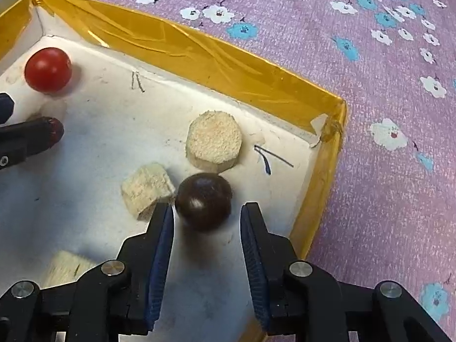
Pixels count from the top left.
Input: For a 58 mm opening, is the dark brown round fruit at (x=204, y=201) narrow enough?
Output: yes
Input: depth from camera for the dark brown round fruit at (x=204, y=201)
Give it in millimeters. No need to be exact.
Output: about 127 mm
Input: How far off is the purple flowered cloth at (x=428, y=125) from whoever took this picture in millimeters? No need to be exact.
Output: about 170 mm
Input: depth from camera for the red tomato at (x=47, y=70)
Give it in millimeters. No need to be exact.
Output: about 163 mm
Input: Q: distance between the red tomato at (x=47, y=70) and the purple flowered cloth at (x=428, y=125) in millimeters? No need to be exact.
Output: about 255 mm
